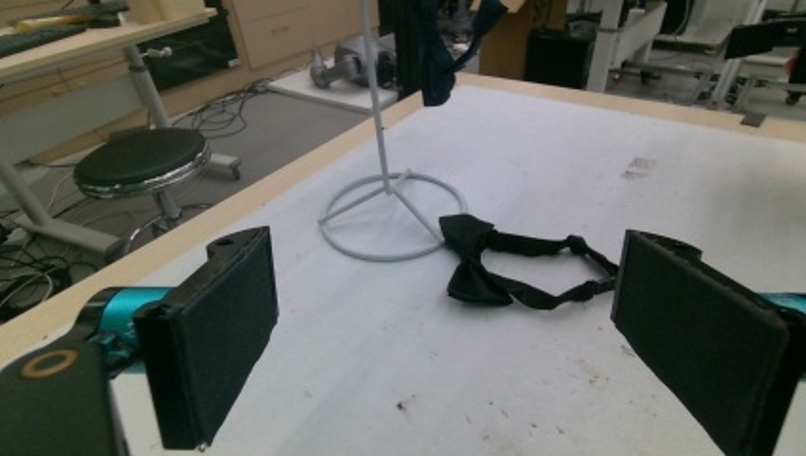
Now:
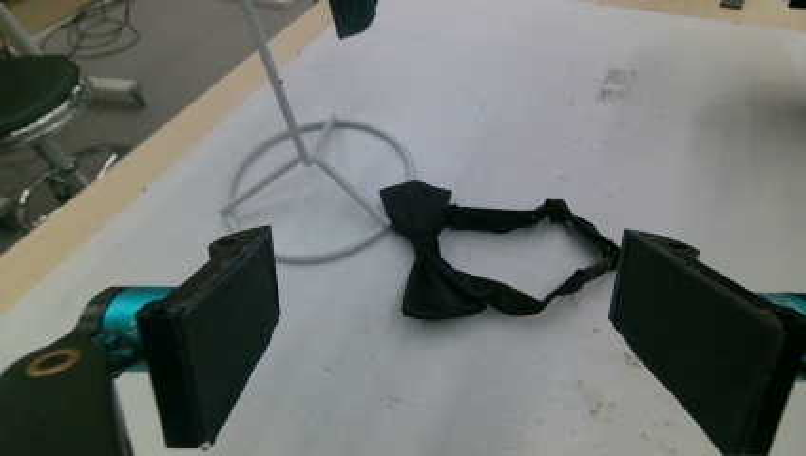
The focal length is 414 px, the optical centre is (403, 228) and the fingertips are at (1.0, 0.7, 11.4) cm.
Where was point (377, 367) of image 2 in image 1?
[423, 331]
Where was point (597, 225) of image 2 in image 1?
[608, 256]
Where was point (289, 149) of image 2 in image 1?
[376, 184]
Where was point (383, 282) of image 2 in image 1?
[434, 278]
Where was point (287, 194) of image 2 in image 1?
[368, 217]
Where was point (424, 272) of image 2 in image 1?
[466, 270]
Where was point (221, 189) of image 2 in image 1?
[319, 208]
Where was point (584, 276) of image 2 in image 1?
[592, 287]
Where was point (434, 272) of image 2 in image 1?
[474, 270]
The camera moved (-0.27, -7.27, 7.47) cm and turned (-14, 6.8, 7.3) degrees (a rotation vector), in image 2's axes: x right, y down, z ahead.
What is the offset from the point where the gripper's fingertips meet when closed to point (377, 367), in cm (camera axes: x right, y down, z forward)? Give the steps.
Same point in image 1: (423, 331)
Lens distortion: small
With the camera's turn undone = (423, 331) rotated by (14, -6.8, -7.3) degrees = (380, 228)
Disparity in y = 228 - 367 = -139 px
Pixels from centre = 228 - 228 = 0 px
Depth = (focal length * move down - pixels from centre * move ahead) / disparity = (414 * (-7.27) - 0 * 7.47) / (-139) = (-3009.78 - 0) / (-139) = -3009.78 / (-139) = 21.7 cm
Right of the camera = (x - centre x) * depth / focal length = (377 - 403) * 21.7 / 414 = -1.4 cm
Down from the camera = (y - centre y) * depth / focal length = (367 - 228) * 21.7 / 414 = 7.3 cm
From the fingertips = (right, down, depth) - fingertips = (-1.4, 7.3, 21.7) - (1.0, 0.7, 11.4) = (-2.4, 6.6, 10.3) cm
Between the fingers? no
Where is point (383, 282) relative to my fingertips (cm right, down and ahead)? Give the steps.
Same point in image 1: (434, 278)
Lens distortion: small
With the camera's turn undone = (434, 278) rotated by (14, -6.8, -7.3) degrees = (384, 175)
Disparity in y = 175 - 282 = -107 px
Pixels from centre = 175 - 228 = -53 px
Depth = (focal length * move down - pixels from centre * move ahead) / disparity = (414 * (-7.27) - (-53) * 7.47) / (-107) = (-3009.78 - (-395.91)) / (-107) = -2613.87 / (-107) = 24.4 cm
Right of the camera = (x - centre x) * depth / focal length = (383 - 403) * 24.4 / 414 = -1.2 cm
Down from the camera = (y - centre y) * depth / focal length = (282 - 228) * 24.4 / 414 = 3.2 cm
From the fingertips = (right, down, depth) - fingertips = (-1.2, 3.2, 24.4) - (1.0, 0.7, 11.4) = (-2.2, 2.5, 13.0) cm
Between the fingers? no
